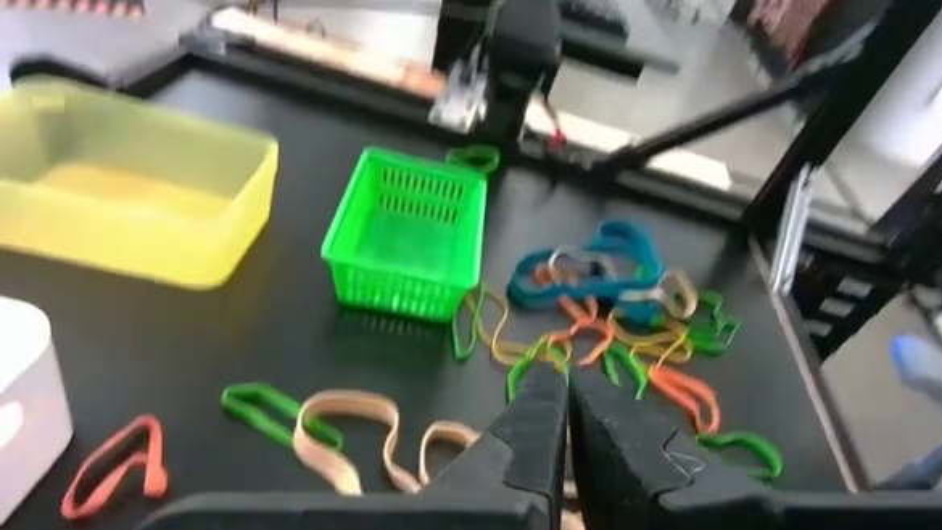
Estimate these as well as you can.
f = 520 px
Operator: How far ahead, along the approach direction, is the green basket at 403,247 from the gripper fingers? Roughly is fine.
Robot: 36cm or so.
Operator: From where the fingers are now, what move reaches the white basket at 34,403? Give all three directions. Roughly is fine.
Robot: 24cm to the left, 8cm down and 11cm forward from the fingertips.
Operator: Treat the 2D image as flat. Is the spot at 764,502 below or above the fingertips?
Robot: In the 2D image, the spot at 764,502 is below the fingertips.
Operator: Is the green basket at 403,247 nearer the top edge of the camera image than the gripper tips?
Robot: Yes.
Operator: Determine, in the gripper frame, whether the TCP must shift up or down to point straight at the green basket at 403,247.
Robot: In the gripper frame, pointing straight at the green basket at 403,247 requires the gripper to move down.
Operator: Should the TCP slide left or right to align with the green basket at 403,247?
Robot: Left, I think.
